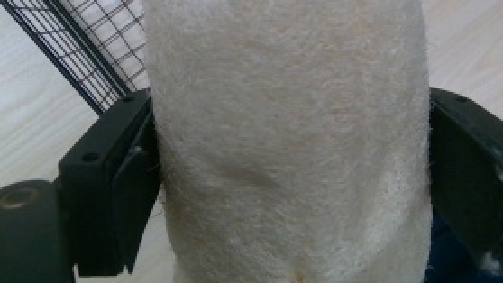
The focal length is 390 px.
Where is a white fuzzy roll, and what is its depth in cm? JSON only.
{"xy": [287, 67], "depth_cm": 6.7}
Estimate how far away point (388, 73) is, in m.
0.072
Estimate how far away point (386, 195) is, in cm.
7.7
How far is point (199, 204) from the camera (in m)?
0.078
